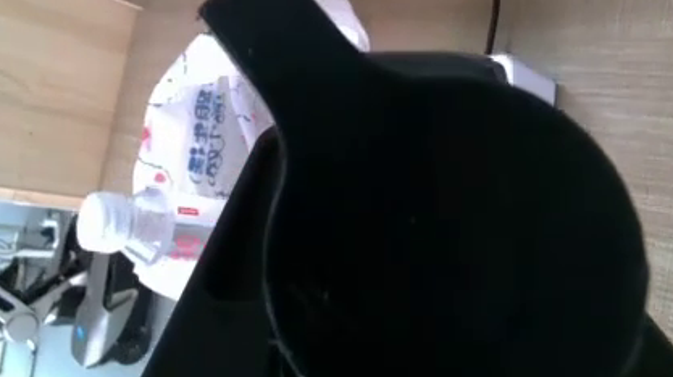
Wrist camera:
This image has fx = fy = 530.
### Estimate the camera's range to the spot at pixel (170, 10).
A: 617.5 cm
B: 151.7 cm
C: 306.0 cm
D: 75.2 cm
D

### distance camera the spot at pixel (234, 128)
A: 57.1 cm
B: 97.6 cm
A

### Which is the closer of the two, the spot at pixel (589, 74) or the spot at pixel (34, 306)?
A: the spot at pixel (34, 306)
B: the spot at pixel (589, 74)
B

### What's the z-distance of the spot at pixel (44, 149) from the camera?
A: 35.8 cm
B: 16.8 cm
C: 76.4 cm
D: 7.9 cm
C

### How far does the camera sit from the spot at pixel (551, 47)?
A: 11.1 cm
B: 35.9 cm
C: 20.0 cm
B

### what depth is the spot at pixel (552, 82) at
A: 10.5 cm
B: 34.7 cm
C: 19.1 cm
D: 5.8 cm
B

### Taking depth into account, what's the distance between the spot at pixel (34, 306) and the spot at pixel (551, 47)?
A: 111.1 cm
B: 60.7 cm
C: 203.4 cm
C

